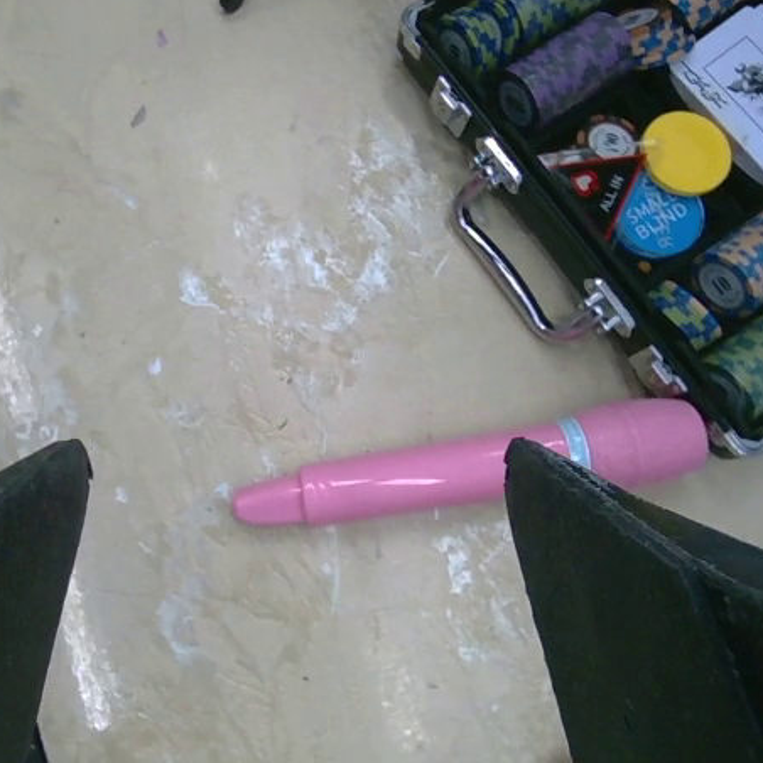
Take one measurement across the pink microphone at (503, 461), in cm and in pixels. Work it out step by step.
Real span: about 23.4 cm
Opposite edges: (234, 500), (707, 433)
Span in pixels = sqrt((707 - 234)^2 + (500 - 433)^2) = 478 px
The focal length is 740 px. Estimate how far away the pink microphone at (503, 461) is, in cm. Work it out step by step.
Depth = focal length * real span / span in pixels = 740 * 23.4 / 478 = 36.2 cm
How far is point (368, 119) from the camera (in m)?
0.430
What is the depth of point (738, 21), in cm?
41.5
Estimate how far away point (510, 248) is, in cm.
41.5
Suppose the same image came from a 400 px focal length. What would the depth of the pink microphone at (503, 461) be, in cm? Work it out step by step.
Depth = focal length * real span / span in pixels = 400 * 23.4 / 478 = 19.6 cm
